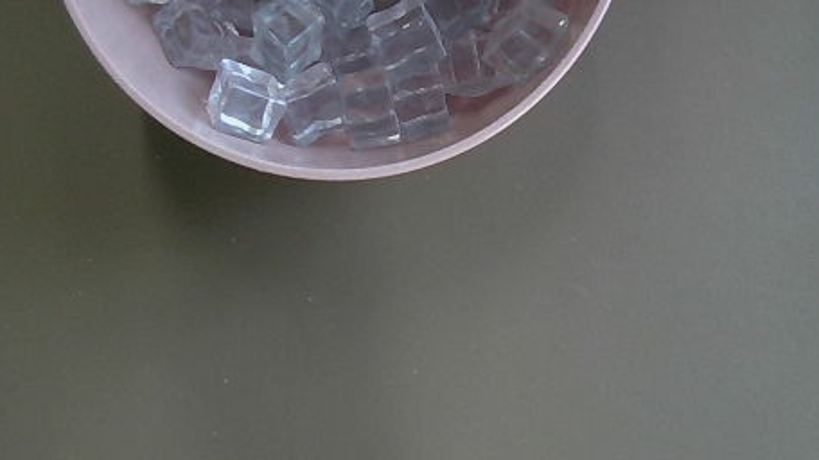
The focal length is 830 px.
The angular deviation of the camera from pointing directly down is 4°.
